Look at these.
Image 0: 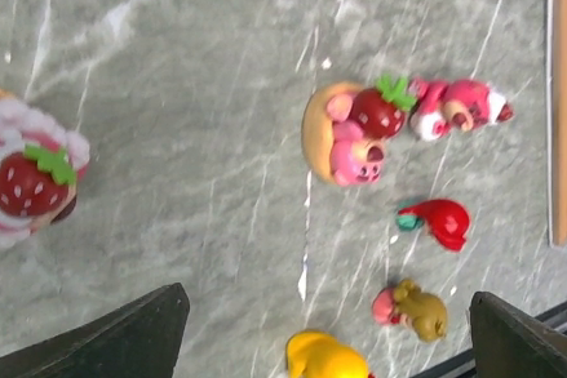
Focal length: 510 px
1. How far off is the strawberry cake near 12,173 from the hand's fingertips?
4 inches
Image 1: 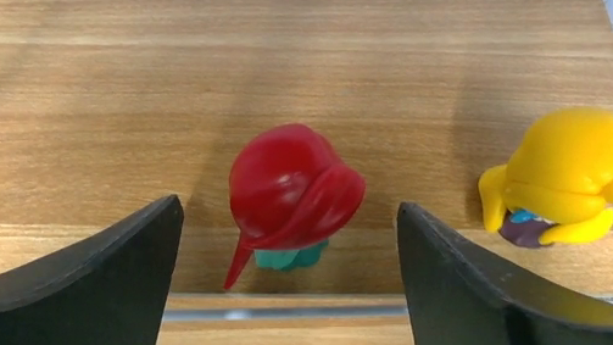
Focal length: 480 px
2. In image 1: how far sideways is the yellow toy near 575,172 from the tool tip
Right 3 inches
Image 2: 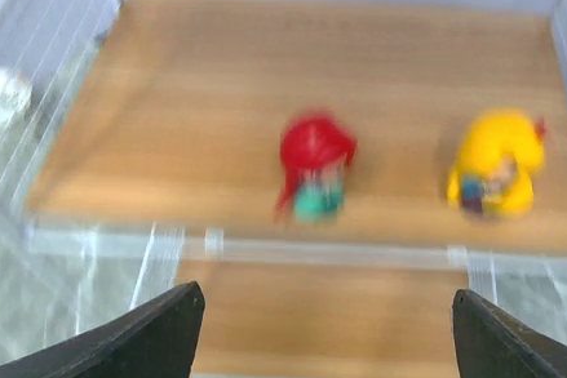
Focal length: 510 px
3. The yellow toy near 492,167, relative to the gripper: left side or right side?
Right
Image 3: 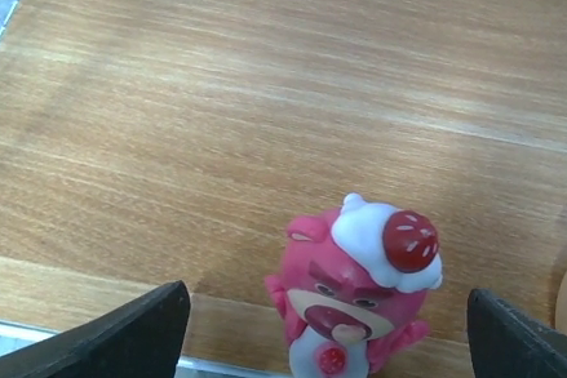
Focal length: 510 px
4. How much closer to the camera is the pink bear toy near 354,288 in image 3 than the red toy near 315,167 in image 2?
4 inches
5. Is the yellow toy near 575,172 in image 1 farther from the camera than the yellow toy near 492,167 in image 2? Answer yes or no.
No
